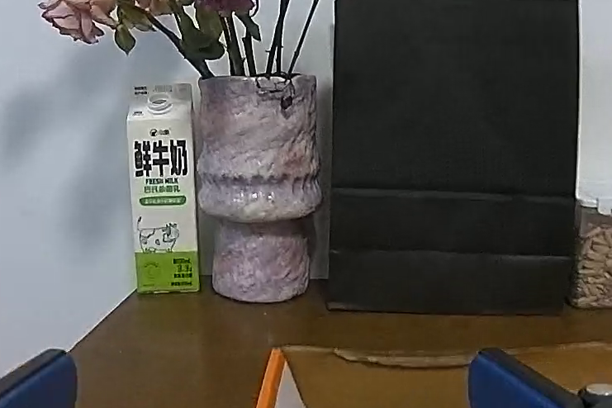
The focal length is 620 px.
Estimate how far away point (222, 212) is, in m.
0.643
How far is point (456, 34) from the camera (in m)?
0.585
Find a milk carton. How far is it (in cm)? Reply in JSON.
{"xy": [161, 154], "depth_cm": 66.9}
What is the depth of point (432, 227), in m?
0.616
